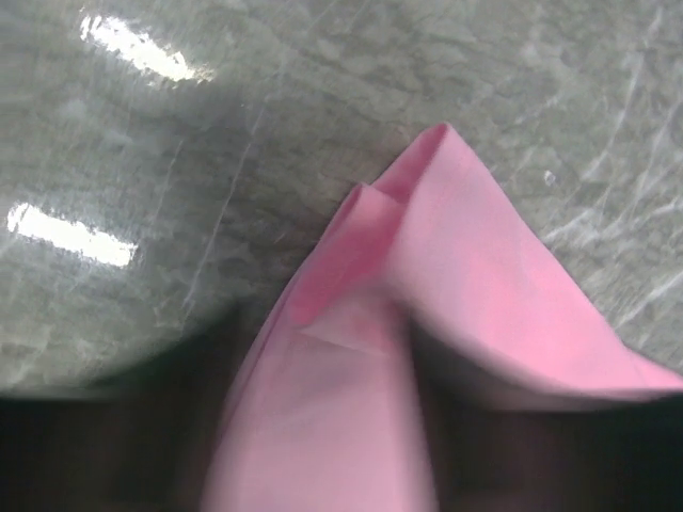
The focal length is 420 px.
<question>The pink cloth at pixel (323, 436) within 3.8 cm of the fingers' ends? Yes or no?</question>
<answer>no</answer>
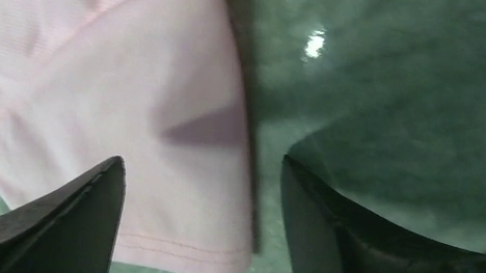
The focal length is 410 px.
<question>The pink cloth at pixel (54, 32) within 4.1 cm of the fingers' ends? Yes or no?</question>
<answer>no</answer>
